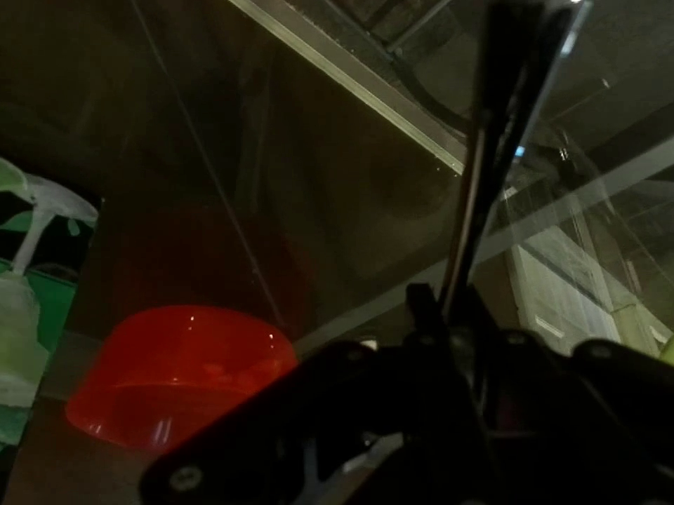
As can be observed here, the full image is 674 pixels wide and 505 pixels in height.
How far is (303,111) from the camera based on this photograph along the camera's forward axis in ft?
0.587

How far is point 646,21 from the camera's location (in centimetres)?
15.4

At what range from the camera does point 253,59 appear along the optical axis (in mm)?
161

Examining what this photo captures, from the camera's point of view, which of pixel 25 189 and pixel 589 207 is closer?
pixel 25 189

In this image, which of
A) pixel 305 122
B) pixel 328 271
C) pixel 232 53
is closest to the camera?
pixel 232 53

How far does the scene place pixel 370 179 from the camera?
0.675 ft

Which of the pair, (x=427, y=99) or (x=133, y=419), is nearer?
(x=427, y=99)

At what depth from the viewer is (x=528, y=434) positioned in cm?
9.6

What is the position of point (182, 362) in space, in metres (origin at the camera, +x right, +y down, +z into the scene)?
(-0.068, 0.048, 0.228)

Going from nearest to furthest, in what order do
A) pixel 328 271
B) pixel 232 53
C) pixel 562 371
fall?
pixel 562 371
pixel 232 53
pixel 328 271

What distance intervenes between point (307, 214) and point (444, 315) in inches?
3.56

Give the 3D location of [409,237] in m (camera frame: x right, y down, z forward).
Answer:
(0.034, -0.007, 0.236)

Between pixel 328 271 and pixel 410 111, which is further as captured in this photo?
pixel 328 271

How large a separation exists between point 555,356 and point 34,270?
6.10 inches

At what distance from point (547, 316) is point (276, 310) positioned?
150 mm

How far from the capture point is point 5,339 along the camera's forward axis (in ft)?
0.498

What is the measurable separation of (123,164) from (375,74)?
100 mm

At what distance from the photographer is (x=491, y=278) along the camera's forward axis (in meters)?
0.259

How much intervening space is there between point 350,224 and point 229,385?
0.090m

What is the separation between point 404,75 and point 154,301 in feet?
0.600

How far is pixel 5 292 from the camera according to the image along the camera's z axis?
15.7 cm

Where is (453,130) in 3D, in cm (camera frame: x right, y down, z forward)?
(4.2, -4.5, 18.6)

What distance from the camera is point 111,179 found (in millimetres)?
202
